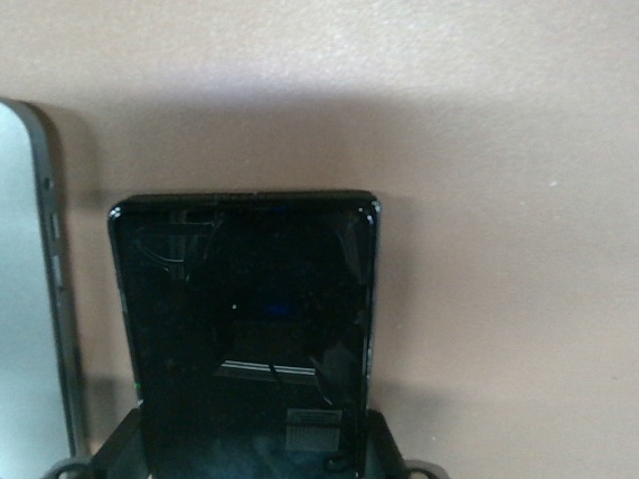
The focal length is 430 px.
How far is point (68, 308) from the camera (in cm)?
13.7
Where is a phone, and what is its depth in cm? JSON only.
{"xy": [247, 288], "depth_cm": 11.5}
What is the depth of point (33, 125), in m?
0.112
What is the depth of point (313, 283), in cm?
11.4
